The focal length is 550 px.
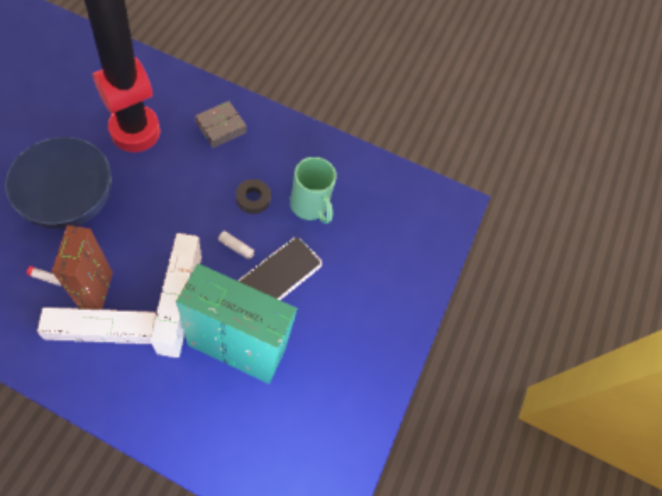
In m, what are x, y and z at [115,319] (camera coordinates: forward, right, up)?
(0.896, -0.362, -0.120)

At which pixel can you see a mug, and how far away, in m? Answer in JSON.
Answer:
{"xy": [315, 180], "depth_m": 1.084}

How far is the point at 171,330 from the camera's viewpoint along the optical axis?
2.804 ft

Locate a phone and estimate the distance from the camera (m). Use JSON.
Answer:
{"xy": [283, 270], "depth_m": 1.017}

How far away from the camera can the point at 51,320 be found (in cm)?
87.7

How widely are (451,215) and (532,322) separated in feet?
3.182

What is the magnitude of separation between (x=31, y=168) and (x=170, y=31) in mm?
1496

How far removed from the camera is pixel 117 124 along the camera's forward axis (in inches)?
42.10

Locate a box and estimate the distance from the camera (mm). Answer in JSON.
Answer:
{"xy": [97, 325], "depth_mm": 886}

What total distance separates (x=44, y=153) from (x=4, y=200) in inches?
4.81

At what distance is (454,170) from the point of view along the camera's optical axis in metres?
2.172

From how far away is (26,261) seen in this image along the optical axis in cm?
95.4

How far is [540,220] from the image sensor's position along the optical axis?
2128 millimetres

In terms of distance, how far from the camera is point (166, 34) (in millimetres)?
2264

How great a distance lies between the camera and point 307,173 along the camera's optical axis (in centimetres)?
106.2

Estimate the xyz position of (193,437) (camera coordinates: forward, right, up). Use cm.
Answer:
(87.4, -22.3, -30.8)
